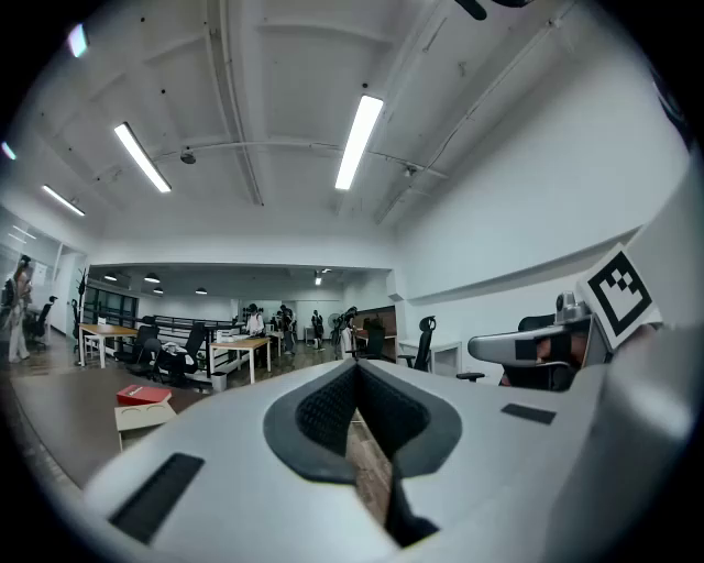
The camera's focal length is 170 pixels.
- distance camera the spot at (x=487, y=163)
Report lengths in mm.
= 1366
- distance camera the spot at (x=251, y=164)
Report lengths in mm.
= 1911
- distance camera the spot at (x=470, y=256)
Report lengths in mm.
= 1767
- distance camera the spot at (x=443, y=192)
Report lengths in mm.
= 2105
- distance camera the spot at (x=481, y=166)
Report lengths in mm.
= 1462
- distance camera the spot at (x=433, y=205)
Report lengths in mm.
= 2331
